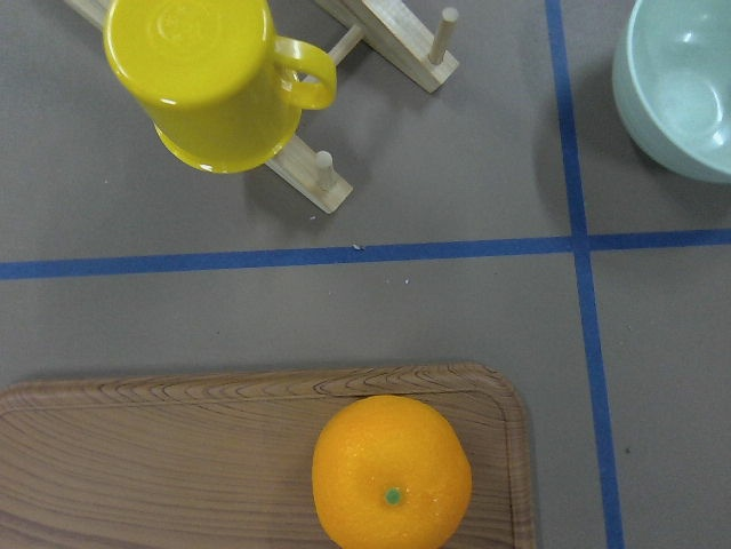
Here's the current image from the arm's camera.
measured depth of pixel (38, 152) ... 31.1 cm
measured depth of pixel (699, 104) ... 33.1 cm
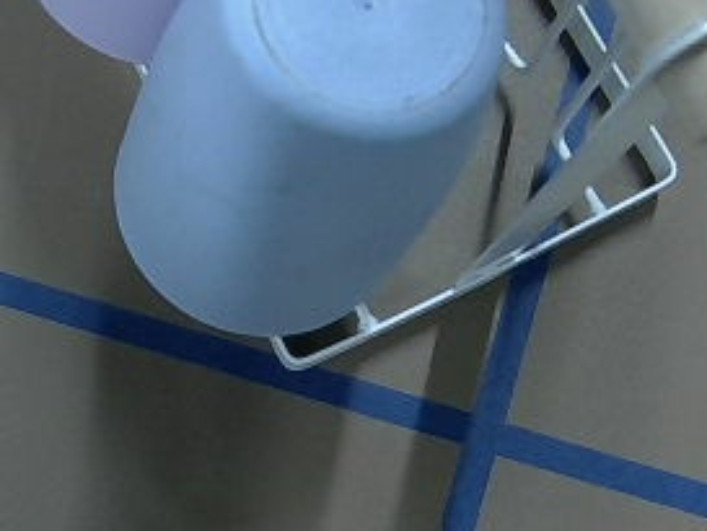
measured depth of pixel (703, 68) ... 20.6 cm
measured depth of pixel (337, 249) ... 24.9 cm
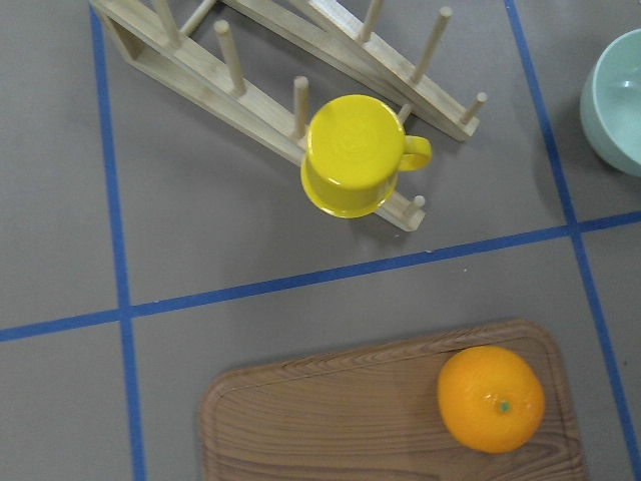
measured depth of pixel (450, 333) ... 39.4 cm
measured depth of pixel (510, 65) ... 45.0 cm
